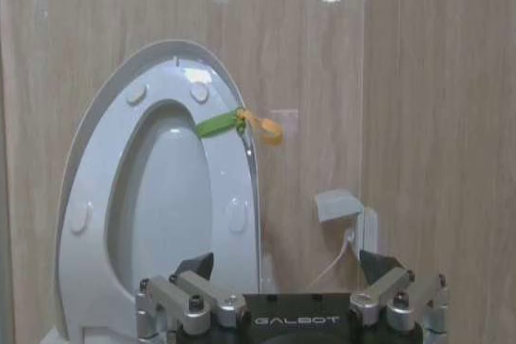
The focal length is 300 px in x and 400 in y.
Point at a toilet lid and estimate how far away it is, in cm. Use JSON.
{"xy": [155, 196], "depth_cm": 63.1}
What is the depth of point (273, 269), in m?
0.932
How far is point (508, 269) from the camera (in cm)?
35.5
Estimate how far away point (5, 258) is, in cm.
91.0
